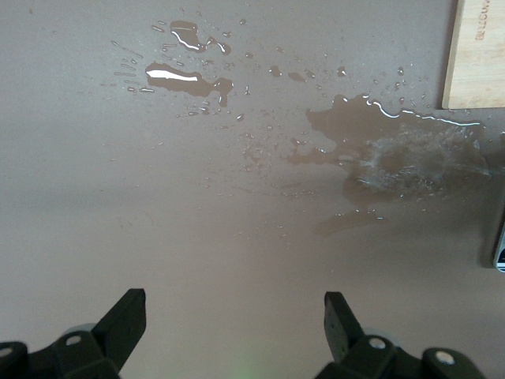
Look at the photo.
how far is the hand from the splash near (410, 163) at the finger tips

About 39.2 centimetres from the splash near (410, 163).

